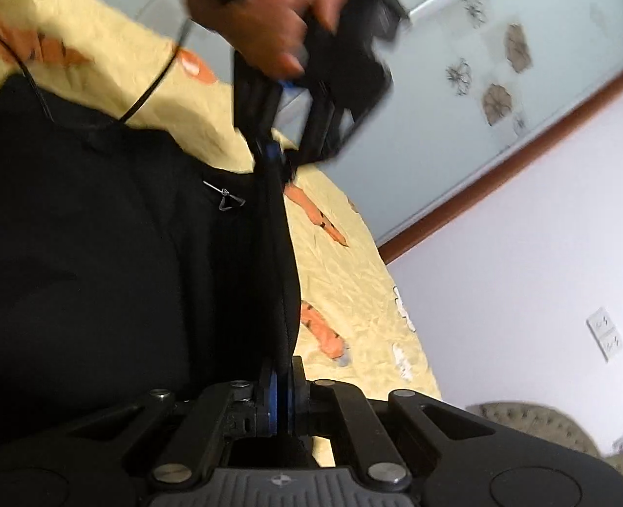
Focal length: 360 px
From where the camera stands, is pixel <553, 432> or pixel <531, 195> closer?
pixel <553, 432>
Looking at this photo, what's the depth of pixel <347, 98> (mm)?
225
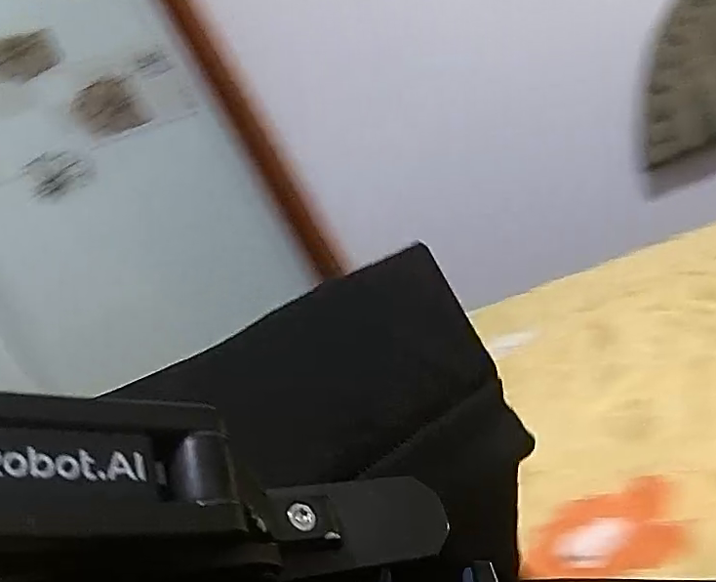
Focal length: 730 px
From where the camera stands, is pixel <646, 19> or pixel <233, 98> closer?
pixel <646, 19>
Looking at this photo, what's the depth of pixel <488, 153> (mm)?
1488
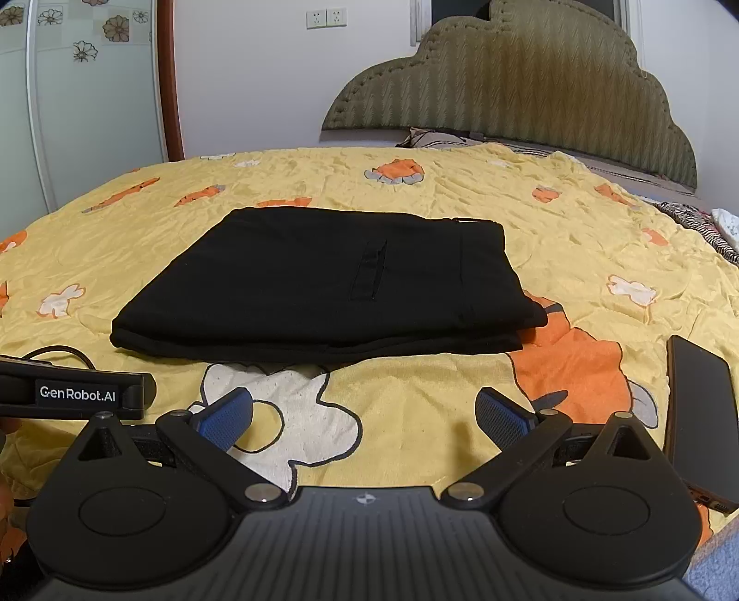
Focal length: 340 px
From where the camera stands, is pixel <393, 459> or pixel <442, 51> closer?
pixel <393, 459>
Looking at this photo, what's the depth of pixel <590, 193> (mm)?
621
